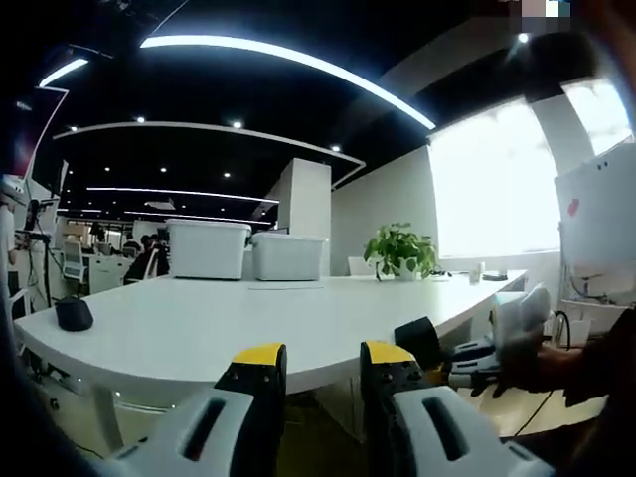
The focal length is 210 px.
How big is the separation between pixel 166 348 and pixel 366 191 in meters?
4.080

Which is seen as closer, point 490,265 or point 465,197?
point 490,265

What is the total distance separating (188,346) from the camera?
0.583ft

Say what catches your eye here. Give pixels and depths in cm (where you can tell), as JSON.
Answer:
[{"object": "black mouse", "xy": [73, 313]}, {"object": "desk", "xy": [189, 333], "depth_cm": 21.6}, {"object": "fixture", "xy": [417, 339], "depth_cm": 20.5}, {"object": "potted plant", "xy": [400, 249], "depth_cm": 106.3}]

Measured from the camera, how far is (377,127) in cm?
278.0

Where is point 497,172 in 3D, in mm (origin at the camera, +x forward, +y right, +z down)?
(1705, 2014, -819)

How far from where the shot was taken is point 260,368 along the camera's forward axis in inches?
3.05

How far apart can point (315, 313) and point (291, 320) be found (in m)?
0.072

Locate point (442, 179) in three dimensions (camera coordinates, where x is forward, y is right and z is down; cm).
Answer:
(246.4, 163.5, -87.5)

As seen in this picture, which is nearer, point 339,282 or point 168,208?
point 339,282

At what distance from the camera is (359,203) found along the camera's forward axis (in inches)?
162.50

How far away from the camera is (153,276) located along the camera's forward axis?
5.622ft

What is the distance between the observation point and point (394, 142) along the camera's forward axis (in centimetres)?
311.8

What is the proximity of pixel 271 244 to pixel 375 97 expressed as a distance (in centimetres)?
236.6

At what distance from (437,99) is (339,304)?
9.749 feet

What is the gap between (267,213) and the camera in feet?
18.096

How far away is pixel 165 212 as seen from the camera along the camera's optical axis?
4740mm

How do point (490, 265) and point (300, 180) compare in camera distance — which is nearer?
point (490, 265)
